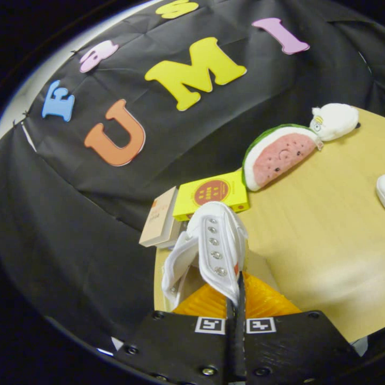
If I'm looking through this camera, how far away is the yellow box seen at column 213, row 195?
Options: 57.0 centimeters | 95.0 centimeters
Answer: 57.0 centimeters
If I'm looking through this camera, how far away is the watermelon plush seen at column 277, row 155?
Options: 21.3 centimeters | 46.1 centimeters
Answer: 46.1 centimeters
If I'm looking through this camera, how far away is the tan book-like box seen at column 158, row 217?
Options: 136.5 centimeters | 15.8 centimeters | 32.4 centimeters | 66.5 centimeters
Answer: 66.5 centimeters
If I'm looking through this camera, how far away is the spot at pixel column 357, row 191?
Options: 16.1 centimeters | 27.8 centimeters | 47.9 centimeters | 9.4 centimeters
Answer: 27.8 centimeters
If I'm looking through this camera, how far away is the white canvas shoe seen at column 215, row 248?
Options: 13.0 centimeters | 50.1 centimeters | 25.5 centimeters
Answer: 13.0 centimeters
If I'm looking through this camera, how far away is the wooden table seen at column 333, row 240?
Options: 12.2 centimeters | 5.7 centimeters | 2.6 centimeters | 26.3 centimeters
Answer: 26.3 centimeters
